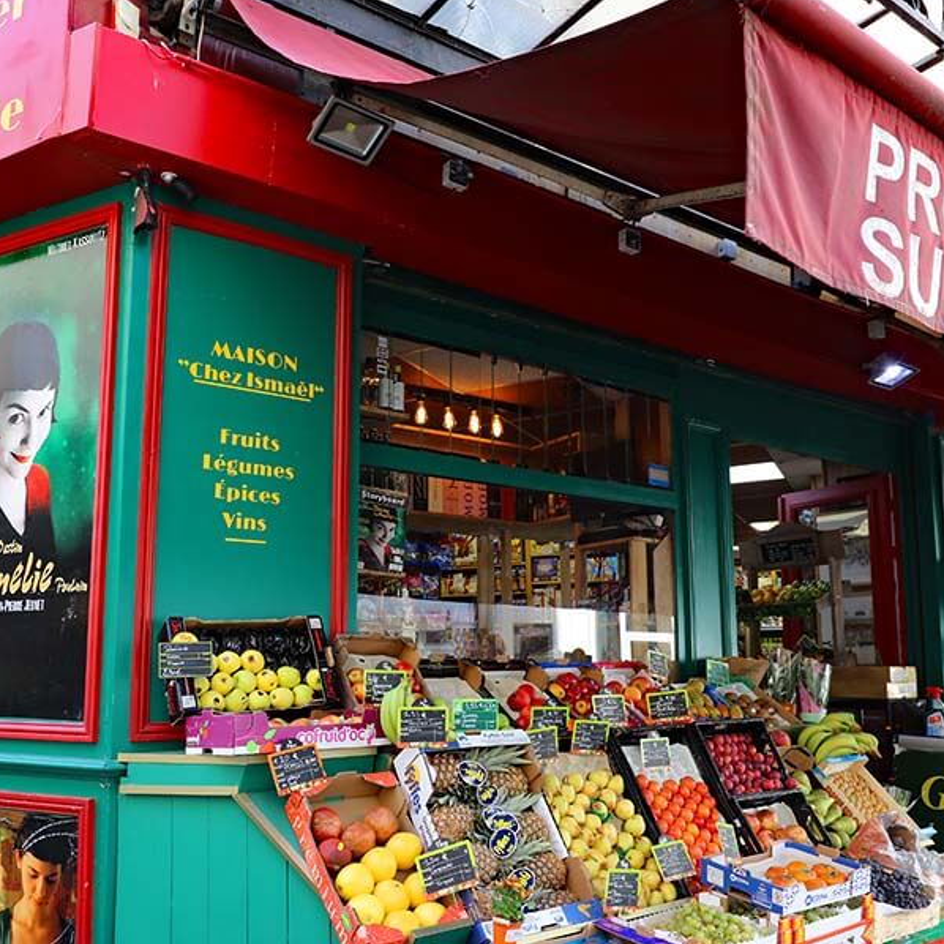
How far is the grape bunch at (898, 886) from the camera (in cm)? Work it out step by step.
Opposite edges: (871, 878), (934, 898)
Real size ≈ 28.0 cm
Size in the image = sqrt((934 - 871)^2 + (898 - 878)^2) = 66 px
Focal length ≈ 940 px
Depth = focal length * real size / size in the image = 940 * 28.0 / 66 = 398.8 cm
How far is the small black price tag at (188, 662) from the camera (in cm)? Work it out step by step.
Opposite edges: (157, 659), (213, 659)
Real size ≈ 21.2 cm
Size in the image = 213 - 157 = 56 px
Depth = focal length * real size / size in the image = 940 * 21.2 / 56 = 355.9 cm
